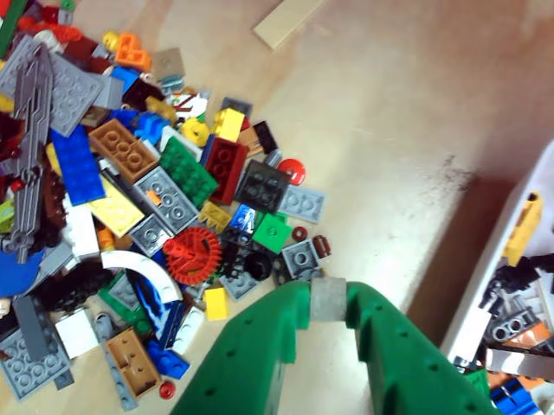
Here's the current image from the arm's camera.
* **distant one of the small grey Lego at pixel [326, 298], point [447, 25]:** point [447, 25]
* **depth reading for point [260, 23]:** 20.4 cm
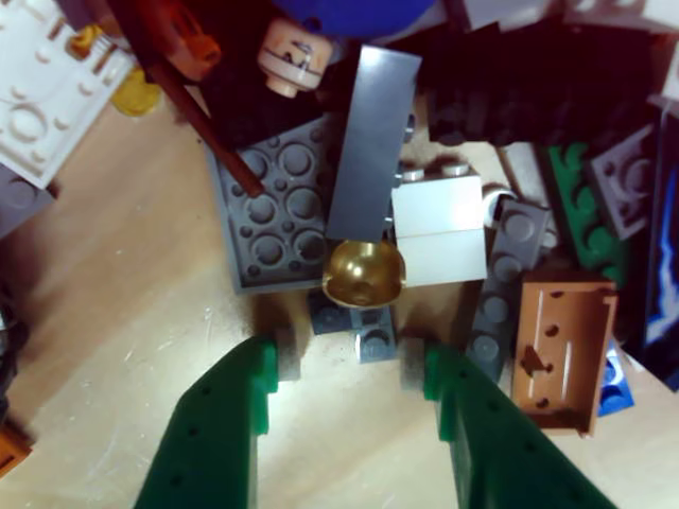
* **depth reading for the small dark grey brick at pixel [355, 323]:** 12.7 cm
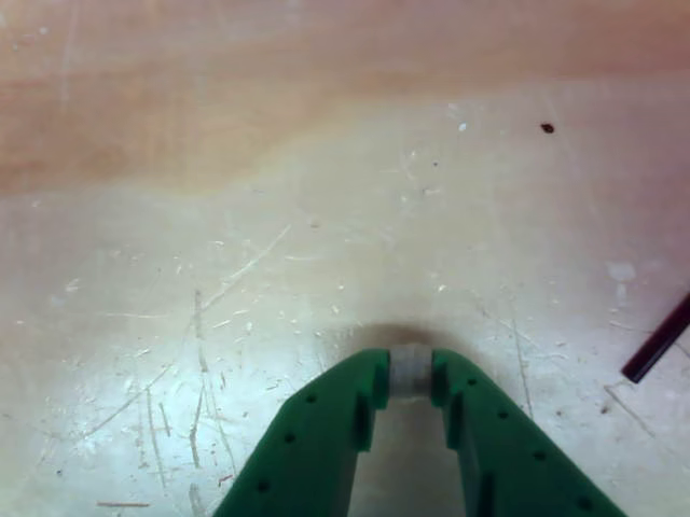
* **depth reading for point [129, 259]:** 14.7 cm
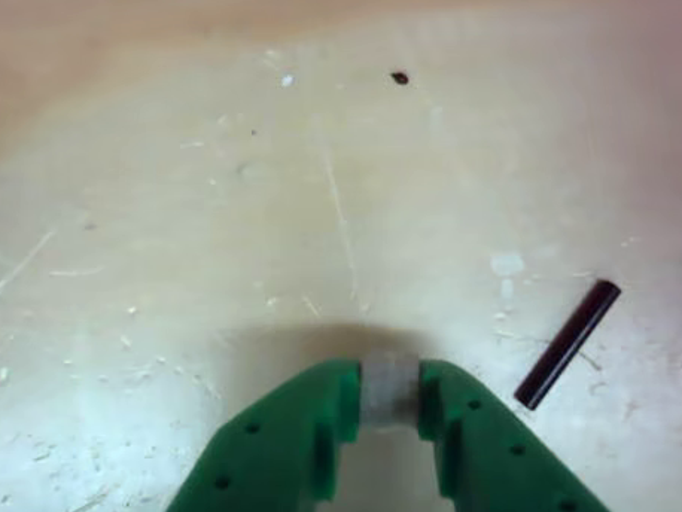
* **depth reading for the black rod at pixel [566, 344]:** 15.5 cm
